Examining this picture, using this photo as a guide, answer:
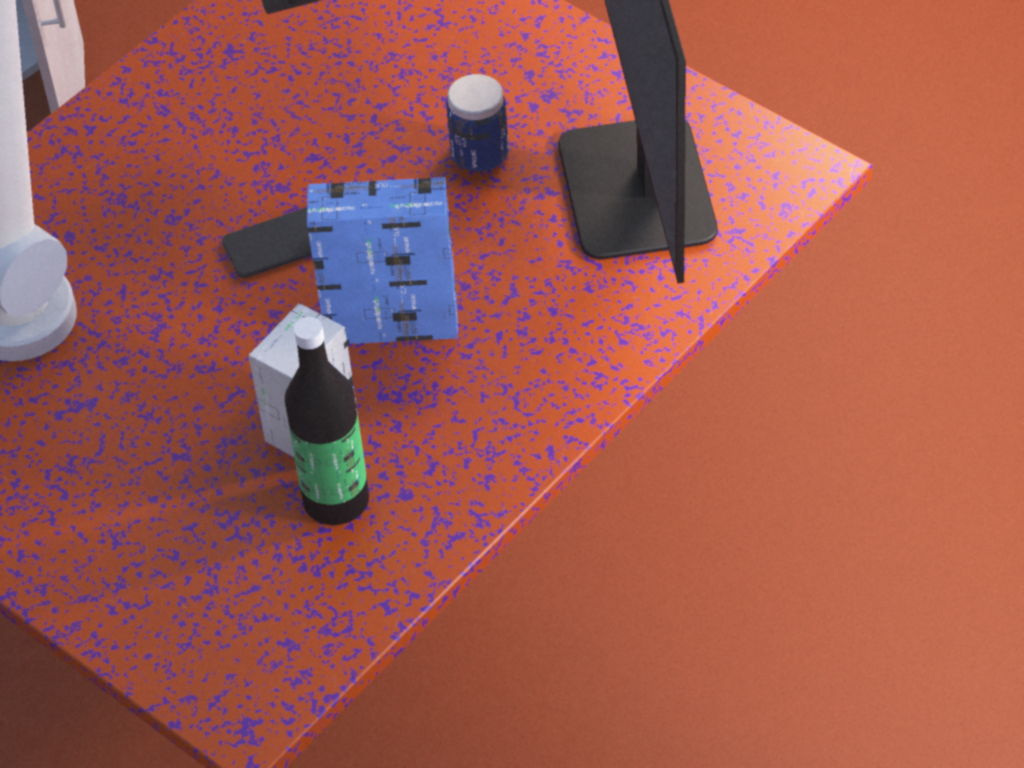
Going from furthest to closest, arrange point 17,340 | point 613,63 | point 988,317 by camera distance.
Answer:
point 988,317 > point 613,63 > point 17,340

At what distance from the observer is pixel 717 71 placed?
429.6 centimetres

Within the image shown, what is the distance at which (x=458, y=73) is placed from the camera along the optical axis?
11.215 feet

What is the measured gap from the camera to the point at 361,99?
339.6 cm

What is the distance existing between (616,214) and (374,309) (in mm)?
347

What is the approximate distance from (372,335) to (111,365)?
314 mm

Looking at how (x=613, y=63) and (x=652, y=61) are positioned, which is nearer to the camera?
(x=652, y=61)

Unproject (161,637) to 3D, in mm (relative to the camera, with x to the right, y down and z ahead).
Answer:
(-385, 278, 2886)

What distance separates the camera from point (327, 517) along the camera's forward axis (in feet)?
9.71

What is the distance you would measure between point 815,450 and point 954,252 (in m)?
0.44

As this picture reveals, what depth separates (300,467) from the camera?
2.91 metres

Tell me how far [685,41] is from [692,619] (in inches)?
45.04

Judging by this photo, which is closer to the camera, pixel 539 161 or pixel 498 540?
pixel 498 540

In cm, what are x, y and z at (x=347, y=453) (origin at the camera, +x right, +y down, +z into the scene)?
(-18.0, 7.6, 288.3)

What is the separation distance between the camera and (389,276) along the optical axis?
9.990 ft

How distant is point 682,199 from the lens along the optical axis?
2881 mm

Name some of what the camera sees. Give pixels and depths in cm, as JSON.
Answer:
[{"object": "phone", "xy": [269, 244], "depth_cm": 323.4}, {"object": "bottle", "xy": [325, 432], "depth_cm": 283.9}]

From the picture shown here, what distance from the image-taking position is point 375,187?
9.831ft
